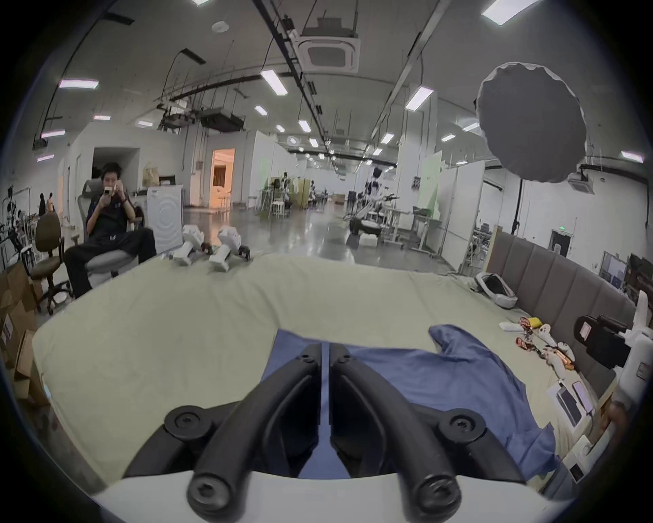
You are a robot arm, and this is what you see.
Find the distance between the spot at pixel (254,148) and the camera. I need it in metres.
5.778

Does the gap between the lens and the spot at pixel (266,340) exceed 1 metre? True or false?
False

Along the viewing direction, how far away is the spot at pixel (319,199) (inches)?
270.5

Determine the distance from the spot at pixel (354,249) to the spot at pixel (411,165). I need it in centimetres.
394.1

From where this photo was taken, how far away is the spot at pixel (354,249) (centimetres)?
325.2

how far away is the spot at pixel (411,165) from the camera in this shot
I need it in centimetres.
508.1

